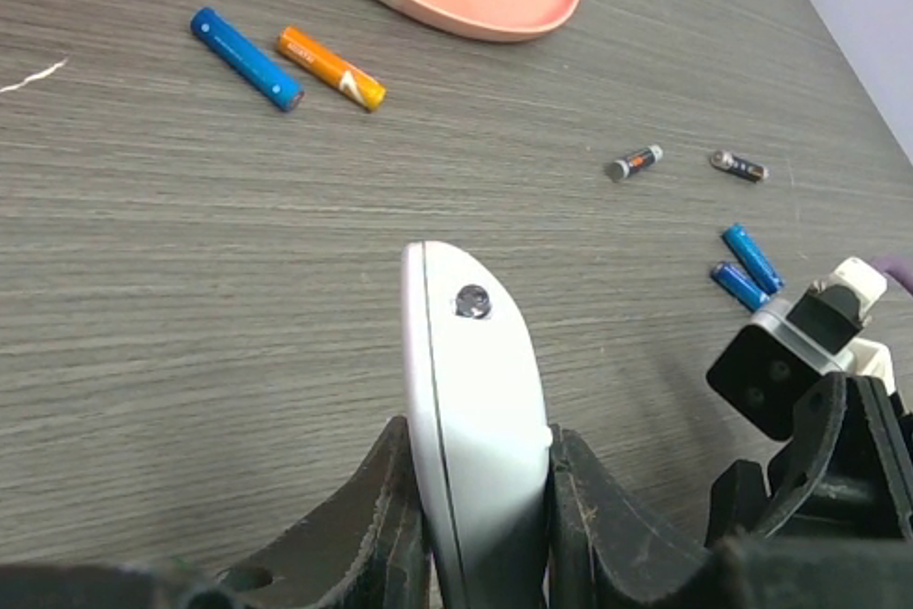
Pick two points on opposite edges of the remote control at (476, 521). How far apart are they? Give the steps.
Actual size ≈ 1.8 cm
Opposite edges: (429, 527), (546, 513)
Size in the image = sqrt((546 - 429)^2 + (527 - 513)^2) = 118 px
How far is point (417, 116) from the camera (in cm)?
30.1
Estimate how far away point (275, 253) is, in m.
0.23
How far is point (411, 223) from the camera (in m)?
0.27
